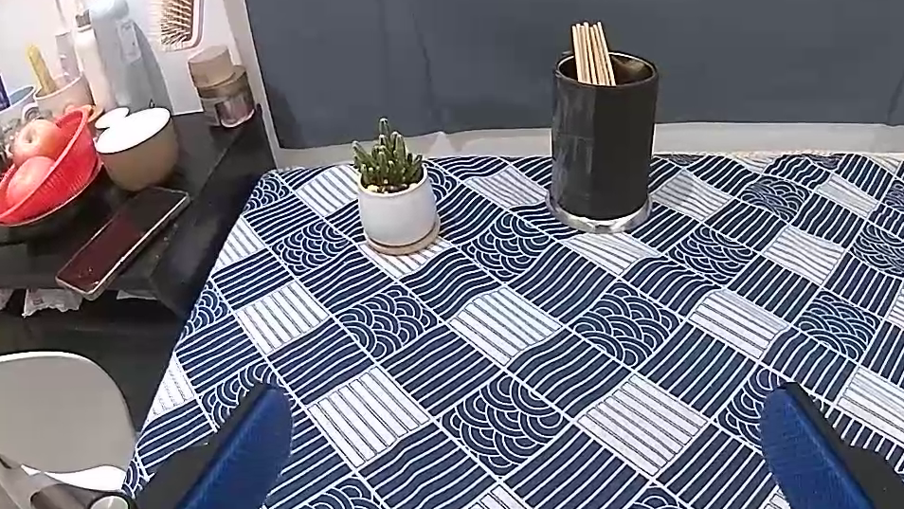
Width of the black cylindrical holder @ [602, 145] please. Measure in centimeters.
10.2 cm
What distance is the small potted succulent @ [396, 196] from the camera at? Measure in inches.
21.5 in
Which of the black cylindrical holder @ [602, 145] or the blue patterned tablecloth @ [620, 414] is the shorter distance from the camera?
The blue patterned tablecloth
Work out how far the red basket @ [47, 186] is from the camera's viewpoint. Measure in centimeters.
47.5 cm
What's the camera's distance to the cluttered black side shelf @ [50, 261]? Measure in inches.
18.8 in
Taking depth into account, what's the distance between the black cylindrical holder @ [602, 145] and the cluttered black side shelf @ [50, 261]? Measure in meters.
0.605 m
